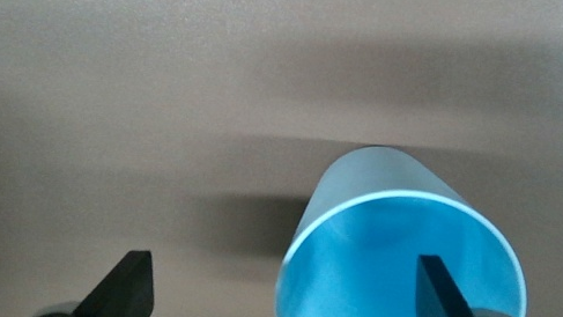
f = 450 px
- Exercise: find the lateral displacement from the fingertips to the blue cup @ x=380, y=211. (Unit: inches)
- right: 1.7 inches
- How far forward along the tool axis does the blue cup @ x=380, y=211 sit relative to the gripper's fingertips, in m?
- roughly 0.053 meters
